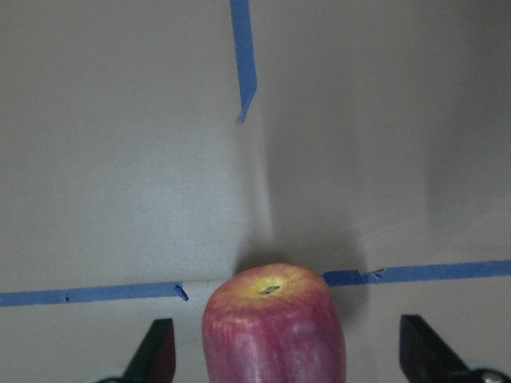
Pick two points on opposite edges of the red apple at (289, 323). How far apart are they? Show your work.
Physical size ≈ 6.8 cm
Edges: (202, 323), (338, 323)
Size in pixels = 338 − 202 = 136 px
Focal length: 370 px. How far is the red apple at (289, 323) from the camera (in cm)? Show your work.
Distance = focal length × physical size ÷ size in pixels = 370 × 6.8 ÷ 136 = 18.5 cm
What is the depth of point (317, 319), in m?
0.174
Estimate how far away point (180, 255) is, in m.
0.232
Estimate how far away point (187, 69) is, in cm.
20.8
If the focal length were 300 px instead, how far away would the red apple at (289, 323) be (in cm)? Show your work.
Distance = focal length × physical size ÷ size in pixels = 300 × 6.8 ÷ 136 = 15.0 cm
